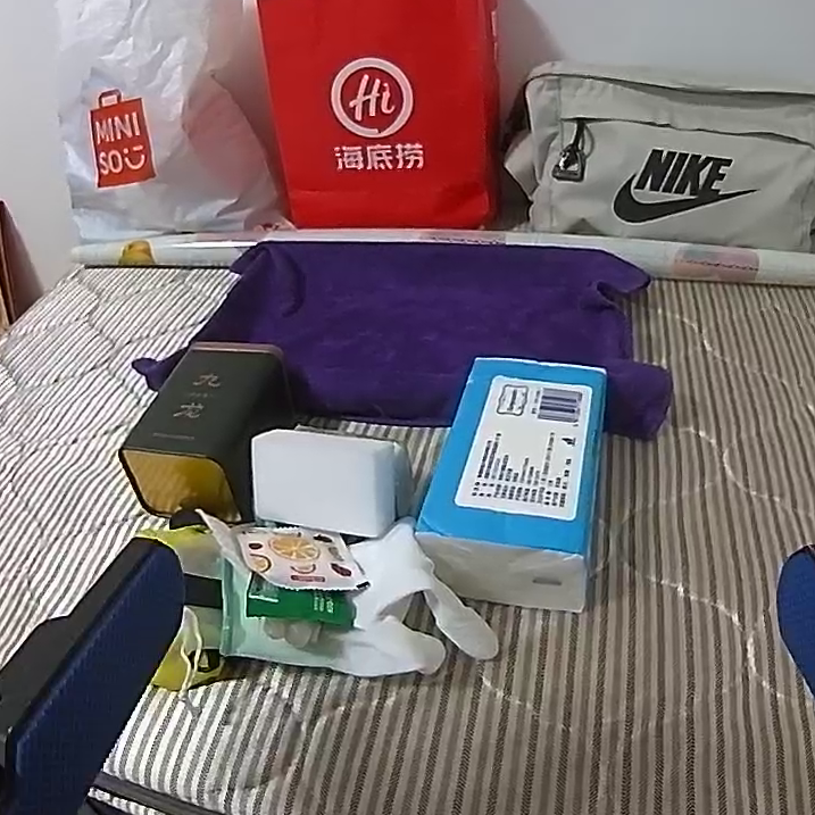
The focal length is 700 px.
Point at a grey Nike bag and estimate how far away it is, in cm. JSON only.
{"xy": [628, 154], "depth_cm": 65.4}
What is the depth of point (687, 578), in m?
0.385
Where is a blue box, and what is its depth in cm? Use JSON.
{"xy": [508, 502], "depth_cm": 36.3}
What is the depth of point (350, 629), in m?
0.326
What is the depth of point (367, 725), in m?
0.315
